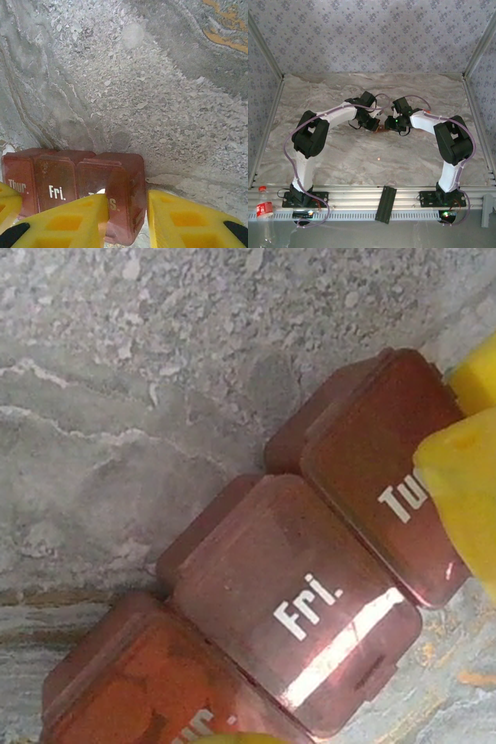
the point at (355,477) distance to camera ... 9.9 cm
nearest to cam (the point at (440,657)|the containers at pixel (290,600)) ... The containers at pixel (290,600)
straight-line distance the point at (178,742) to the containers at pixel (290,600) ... 2.7 cm
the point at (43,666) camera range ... 10.5 cm
